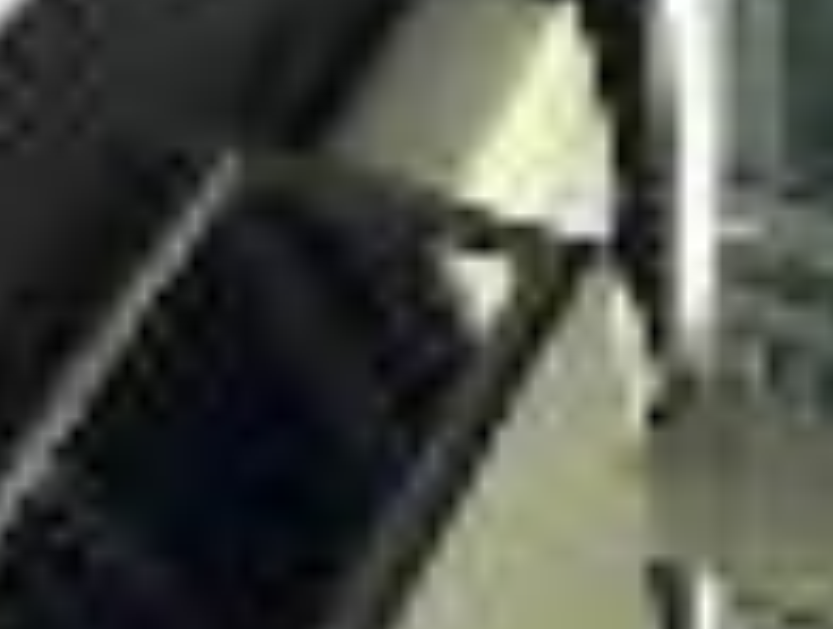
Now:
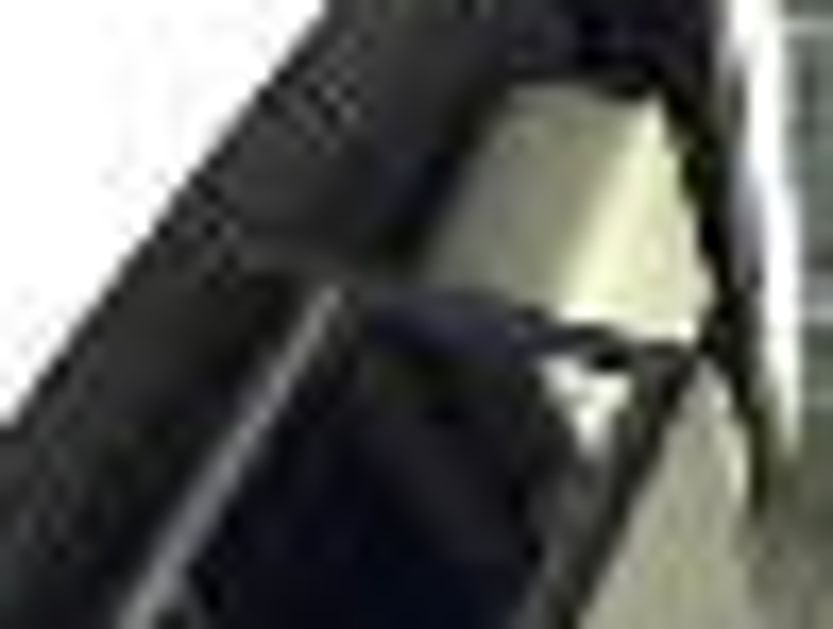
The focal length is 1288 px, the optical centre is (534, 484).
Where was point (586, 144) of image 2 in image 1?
[498, 32]
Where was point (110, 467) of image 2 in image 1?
out of view
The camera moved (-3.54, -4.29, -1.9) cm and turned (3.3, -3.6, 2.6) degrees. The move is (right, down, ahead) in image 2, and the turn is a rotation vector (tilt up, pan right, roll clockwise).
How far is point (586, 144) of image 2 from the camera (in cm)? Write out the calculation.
Match in image 1: (498, 32)
Lens distortion: too large to triangulate
Depth ≈ 194.8 cm
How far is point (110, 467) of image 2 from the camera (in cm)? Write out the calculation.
Match in image 1: out of view, so can't triangulate
Depth ≈ 155.2 cm
